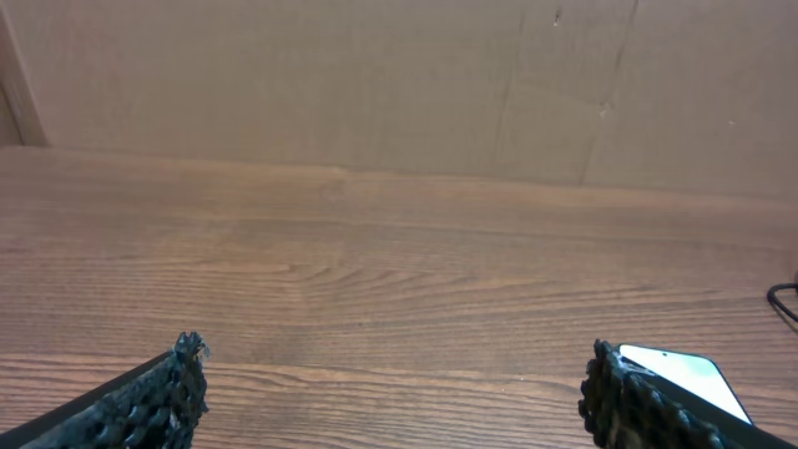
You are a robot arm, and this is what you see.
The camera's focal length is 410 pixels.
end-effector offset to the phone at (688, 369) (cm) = 22.3 right, then 16.4 down, then 15.9 forward
